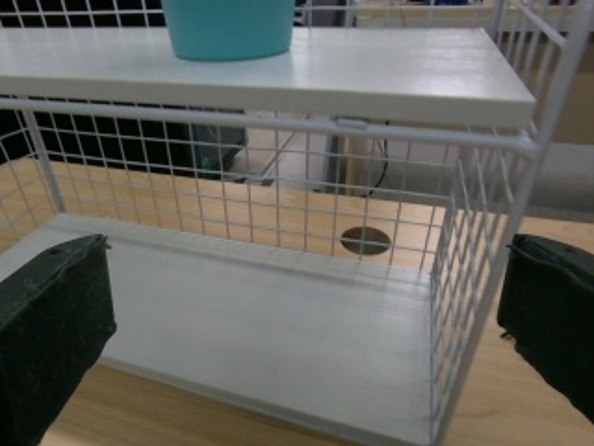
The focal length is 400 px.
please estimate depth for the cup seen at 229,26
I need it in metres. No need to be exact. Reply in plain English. From where the picture was taken, the cup seen at 229,26 is about 0.17m away.
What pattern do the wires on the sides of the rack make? The thin wires cross to form a grid of small squares.
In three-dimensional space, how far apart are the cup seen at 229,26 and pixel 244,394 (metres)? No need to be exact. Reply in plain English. Pixel 244,394 lies at a distance from the cup seen at 229,26 of about 0.20m.
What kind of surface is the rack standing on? A light wooden tabletop
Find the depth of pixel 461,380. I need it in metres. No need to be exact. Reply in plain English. Pixel 461,380 has a depth from the camera of 0.18m.
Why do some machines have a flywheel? A flywheel stores rotational energy and helps keep the machine's speed steady.
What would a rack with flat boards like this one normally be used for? Storing or displaying things
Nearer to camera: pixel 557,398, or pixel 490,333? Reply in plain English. From the camera's viewpoint, the closer of pixel 557,398 and pixel 490,333 is pixel 557,398.
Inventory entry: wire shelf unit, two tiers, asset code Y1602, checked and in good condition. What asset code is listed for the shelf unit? Y1602
